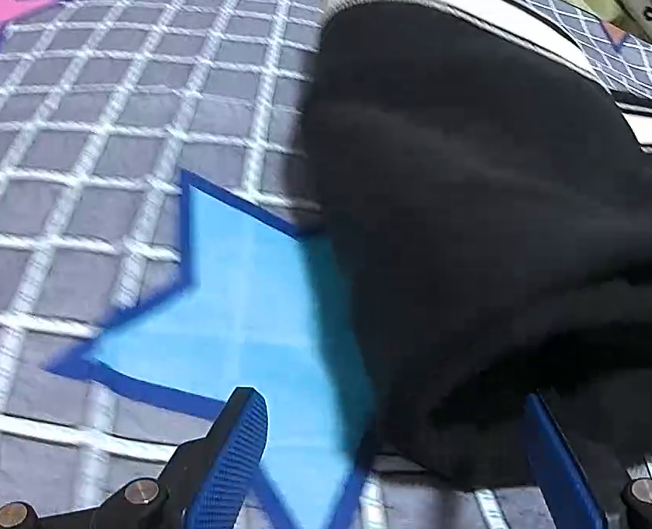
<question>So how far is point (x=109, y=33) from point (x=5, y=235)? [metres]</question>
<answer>Close to 0.181 meters.</answer>
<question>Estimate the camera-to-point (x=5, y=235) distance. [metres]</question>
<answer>I'd estimate 0.168 meters.</answer>
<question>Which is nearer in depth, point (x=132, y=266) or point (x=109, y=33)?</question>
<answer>Point (x=132, y=266) is nearer.</answer>
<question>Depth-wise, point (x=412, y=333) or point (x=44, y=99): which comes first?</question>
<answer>Going with point (x=412, y=333).</answer>
